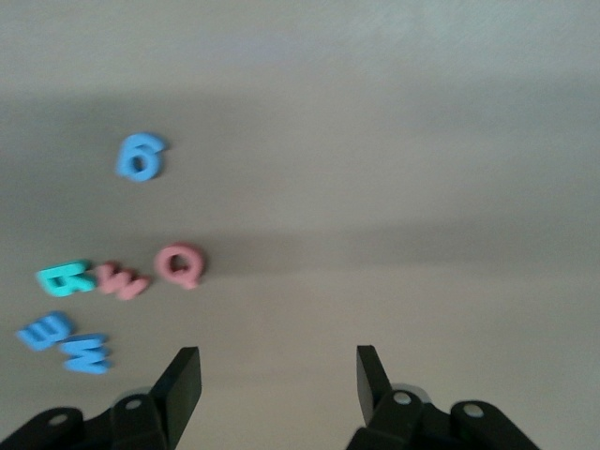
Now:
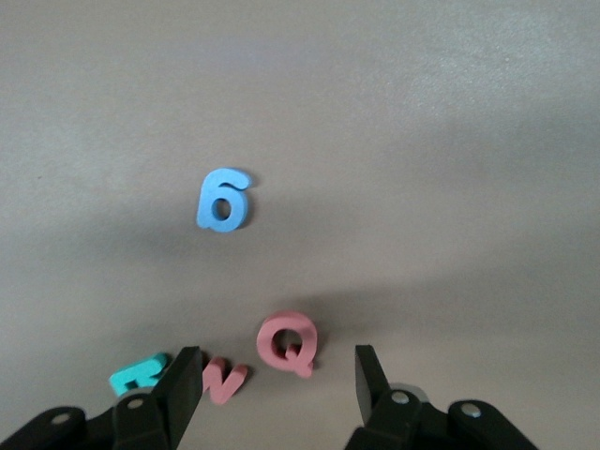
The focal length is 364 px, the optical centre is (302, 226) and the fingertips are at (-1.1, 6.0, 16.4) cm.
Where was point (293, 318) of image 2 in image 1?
[187, 247]
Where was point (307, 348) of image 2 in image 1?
[194, 268]
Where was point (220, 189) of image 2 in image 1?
[137, 150]
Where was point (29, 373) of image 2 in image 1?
out of view
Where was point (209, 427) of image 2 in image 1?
[117, 315]
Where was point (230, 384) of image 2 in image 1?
[135, 287]
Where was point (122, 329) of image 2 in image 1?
[50, 238]
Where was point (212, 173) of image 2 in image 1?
[131, 137]
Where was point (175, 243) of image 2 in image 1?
[95, 184]
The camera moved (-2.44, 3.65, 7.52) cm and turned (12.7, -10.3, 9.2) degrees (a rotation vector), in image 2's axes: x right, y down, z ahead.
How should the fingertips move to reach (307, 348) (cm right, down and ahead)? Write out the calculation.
In image 1: (194, 268)
Lens distortion: small
Corrected for the turn = (194, 268) rotated by (-12.7, 10.3, -9.2) degrees = (273, 362)
Shift in x = 273 − 307 = -34 px
Pixels from centre = 273 − 302 = -29 px
Depth = (focal length × move right − pixels from centre × move ahead) ÷ shift = (364 × (-2.44) − (-29) × 7.52) ÷ (-34) = (-888.16 − (-218.08)) ÷ (-34) = -670.08 ÷ (-34) = 19.7 cm
Right of the camera = (x − centre x) × depth ÷ focal length = (307 − 302) × 19.7 ÷ 364 = 0.3 cm
Down from the camera = (y − centre y) × depth ÷ focal length = (348 − 226) × 19.7 ÷ 364 = 6.6 cm
From the fingertips = (right, down, depth) − fingertips = (0.3, 6.6, 19.7) − (-1.1, 6.0, 16.4) = (1.4, 0.6, 3.3) cm
Between the fingers? no
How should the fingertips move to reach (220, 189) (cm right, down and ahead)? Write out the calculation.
In image 1: (137, 150)
Lens distortion: small
Corrected for the turn = (137, 150) rotated by (-12.7, 10.3, -9.2) degrees = (209, 254)
Shift in y = 254 − 189 = 65 px
Pixels from centre = 254 − 226 = 28 px
Depth = (focal length × move down − pixels from centre × move ahead) ÷ shift = (364 × 3.65 − 28 × 7.52) ÷ 65 = (1328.6 − 210.56) ÷ 65 = 1118.04 ÷ 65 = 17.2 cm
Right of the camera = (x − centre x) × depth ÷ focal length = (220 − 302) × 17.2 ÷ 364 = -3.9 cm
Down from the camera = (y − centre y) × depth ÷ focal length = (189 − 226) × 17.2 ÷ 364 = -1.7 cm
From the fingertips = (right, down, depth) − fingertips = (-3.9, -1.7, 17.2) − (-1.1, 6.0, 16.4) = (-2.8, -7.7, 0.8) cm
Between the fingers? no
